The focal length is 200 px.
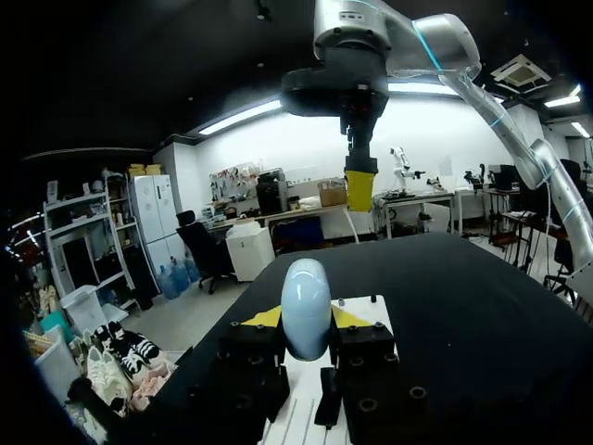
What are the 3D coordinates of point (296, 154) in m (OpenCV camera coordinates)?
(-0.214, -1.296, 3.019)

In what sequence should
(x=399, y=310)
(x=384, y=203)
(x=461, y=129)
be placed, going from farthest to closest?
1. (x=461, y=129)
2. (x=384, y=203)
3. (x=399, y=310)

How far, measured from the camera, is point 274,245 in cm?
291.6

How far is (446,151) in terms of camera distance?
2484 mm

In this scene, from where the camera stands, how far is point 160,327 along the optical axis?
1.49 metres

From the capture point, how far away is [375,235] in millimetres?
3139

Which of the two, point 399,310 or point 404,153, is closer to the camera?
point 399,310

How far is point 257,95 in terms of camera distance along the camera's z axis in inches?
99.13

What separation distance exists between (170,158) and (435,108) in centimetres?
493.1

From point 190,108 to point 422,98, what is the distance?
4.05 metres

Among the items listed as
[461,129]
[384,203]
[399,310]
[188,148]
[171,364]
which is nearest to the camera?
[399,310]

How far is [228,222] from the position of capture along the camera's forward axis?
9.812 feet

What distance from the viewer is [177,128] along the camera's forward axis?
2.71m

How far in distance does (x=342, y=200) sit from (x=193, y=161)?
311.8cm

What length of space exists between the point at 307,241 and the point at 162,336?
2335 millimetres

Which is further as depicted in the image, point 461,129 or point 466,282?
point 461,129

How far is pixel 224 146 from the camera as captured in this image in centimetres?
323.6

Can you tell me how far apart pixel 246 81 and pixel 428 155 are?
3.12 meters

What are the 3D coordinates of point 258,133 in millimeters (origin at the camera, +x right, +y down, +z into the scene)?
(-924, -1770, 3074)

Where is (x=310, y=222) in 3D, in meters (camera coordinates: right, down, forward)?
(0.012, -0.155, 2.875)

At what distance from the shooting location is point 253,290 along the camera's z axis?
489mm

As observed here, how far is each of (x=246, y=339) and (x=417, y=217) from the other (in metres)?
3.38
